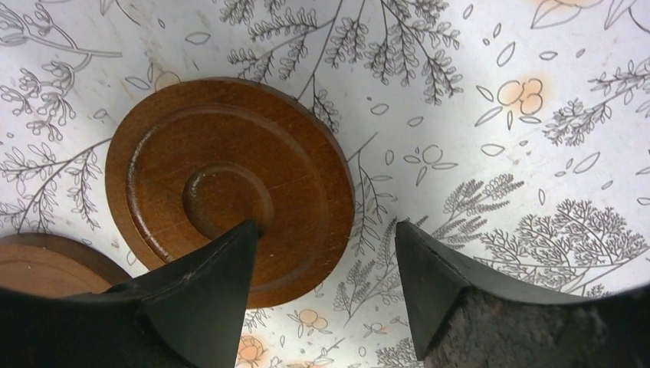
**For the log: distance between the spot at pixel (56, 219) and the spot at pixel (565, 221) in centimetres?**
Best guess: 24.3 cm.

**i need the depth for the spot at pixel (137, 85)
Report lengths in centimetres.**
13.6 cm or so.

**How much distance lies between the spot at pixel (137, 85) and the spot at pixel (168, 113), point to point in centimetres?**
Roughly 1.9 cm.

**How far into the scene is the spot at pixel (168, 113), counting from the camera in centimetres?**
That's 13.3 cm.

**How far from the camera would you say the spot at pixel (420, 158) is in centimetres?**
It's roughly 13.9 cm from the lens.

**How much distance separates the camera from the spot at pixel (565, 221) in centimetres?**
That's 14.4 cm.

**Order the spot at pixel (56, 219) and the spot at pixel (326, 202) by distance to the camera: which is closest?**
Going with the spot at pixel (326, 202).

